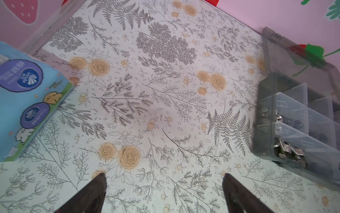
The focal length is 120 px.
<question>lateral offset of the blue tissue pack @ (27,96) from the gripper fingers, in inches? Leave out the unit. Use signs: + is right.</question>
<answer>-7.2</answer>
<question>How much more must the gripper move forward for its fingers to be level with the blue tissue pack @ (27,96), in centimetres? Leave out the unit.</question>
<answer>9.4</answer>
